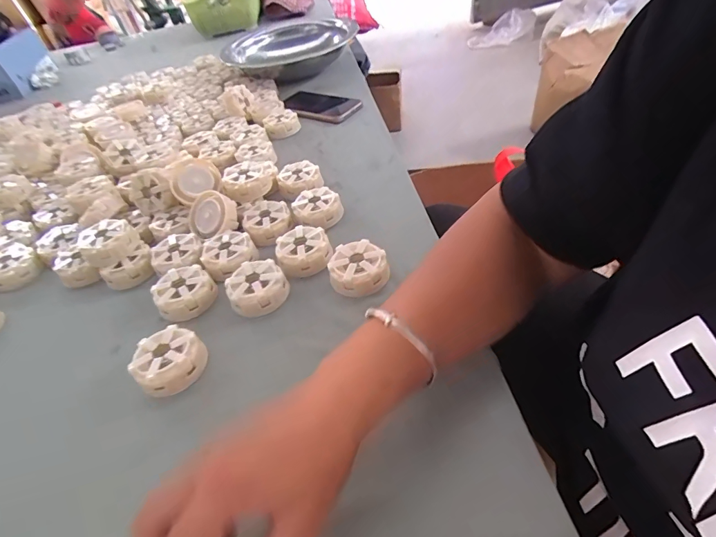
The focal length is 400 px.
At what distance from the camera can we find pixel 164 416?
1.241 feet

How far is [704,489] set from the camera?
200mm

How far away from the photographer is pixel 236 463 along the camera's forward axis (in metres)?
0.218

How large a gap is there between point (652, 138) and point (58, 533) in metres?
0.568

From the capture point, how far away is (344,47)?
0.837 metres

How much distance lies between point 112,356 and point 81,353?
100mm

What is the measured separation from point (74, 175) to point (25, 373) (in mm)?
288

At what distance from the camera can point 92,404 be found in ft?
1.312

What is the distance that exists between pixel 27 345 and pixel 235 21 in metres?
0.948

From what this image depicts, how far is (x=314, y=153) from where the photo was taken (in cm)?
64.8

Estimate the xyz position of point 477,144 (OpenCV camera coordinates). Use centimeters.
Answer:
(56.0, -57.9, 189.8)

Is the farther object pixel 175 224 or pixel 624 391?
pixel 175 224

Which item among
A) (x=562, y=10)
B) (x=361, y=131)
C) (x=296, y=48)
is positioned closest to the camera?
(x=361, y=131)

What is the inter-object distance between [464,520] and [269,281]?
0.885 ft

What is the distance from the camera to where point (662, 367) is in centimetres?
22.0

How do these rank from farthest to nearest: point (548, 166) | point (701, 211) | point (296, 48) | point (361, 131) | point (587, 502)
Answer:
point (296, 48) → point (361, 131) → point (587, 502) → point (548, 166) → point (701, 211)

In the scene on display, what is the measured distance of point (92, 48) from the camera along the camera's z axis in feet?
3.515

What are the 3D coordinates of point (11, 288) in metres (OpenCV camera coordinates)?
(-0.415, 0.024, 0.485)

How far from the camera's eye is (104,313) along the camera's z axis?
0.463m

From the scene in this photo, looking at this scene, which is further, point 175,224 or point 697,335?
point 175,224

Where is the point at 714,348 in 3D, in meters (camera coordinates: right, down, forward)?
(0.177, 0.040, 0.200)

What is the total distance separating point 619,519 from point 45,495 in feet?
1.639

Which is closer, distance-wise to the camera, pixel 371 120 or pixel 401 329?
pixel 401 329
